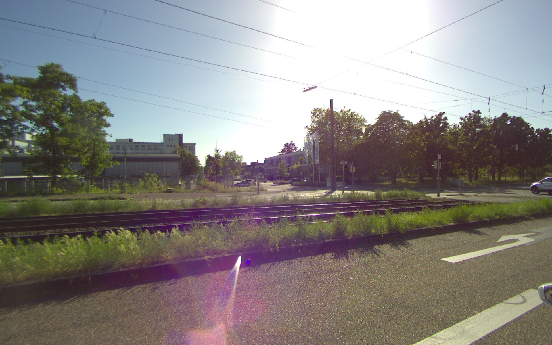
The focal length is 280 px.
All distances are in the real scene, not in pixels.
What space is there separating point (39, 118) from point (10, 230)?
1763cm

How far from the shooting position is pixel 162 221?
8.46 meters

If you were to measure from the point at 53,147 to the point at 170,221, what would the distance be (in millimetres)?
21123

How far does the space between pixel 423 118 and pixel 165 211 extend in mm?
47761

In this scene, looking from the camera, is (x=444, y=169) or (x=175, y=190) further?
(x=444, y=169)

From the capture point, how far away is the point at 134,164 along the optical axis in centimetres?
4317

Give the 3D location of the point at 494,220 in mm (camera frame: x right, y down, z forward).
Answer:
(7103, 1445, 9272)

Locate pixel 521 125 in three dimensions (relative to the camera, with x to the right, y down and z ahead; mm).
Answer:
(57642, -11187, 67041)

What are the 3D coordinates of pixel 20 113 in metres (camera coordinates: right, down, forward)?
(-18.01, -4.09, 19.81)

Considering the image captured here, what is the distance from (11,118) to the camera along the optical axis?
19562 millimetres

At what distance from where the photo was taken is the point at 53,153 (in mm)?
22739

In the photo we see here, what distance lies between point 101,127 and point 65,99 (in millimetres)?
3927

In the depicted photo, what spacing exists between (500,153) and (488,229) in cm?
6632

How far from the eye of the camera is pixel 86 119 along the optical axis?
74.4 feet

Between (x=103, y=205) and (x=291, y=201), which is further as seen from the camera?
(x=291, y=201)

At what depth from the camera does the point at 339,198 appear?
1629 centimetres

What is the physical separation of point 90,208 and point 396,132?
46760mm

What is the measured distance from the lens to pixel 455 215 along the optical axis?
861 centimetres

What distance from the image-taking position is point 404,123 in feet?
156

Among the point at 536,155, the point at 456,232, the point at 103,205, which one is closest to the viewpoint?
the point at 456,232

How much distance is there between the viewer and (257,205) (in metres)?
12.7

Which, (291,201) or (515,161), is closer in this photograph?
(291,201)

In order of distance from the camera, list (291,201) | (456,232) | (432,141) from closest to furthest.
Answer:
(456,232), (291,201), (432,141)
